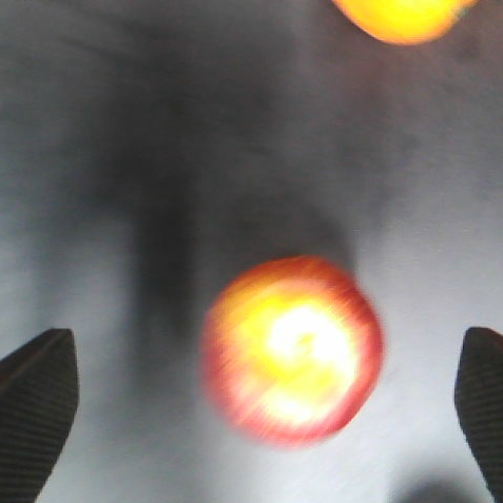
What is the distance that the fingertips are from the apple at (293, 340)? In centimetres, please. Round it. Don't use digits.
five centimetres
